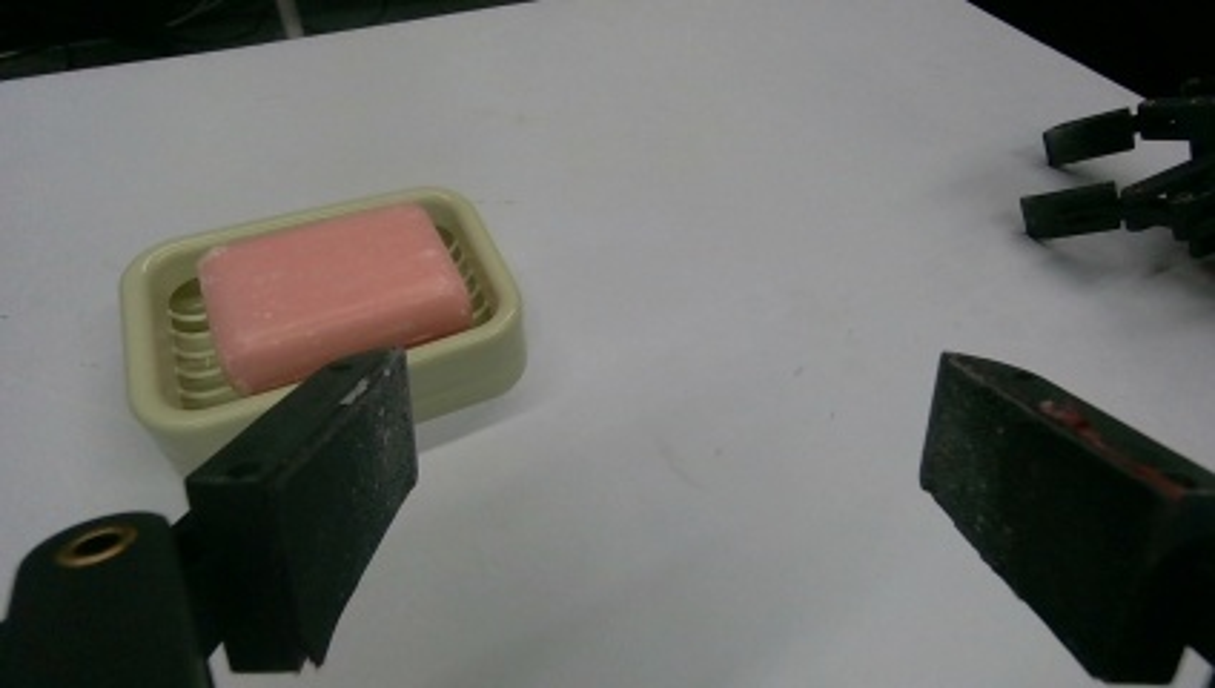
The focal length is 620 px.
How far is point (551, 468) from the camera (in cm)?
21.7
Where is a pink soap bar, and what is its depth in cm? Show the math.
Position in the image: (336, 288)
Opposite edges: (210, 327), (450, 261)
Apparent size = √((450 − 210)² + (327 − 261)²) = 249 px
True size ≈ 7.4 cm
Distance from the camera = focal length × true size ÷ apparent size = 620 × 7.4 ÷ 249 = 18.4 cm
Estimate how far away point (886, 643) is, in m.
0.19
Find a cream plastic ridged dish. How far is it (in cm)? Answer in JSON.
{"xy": [465, 365], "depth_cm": 21.1}
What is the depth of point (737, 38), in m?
0.42
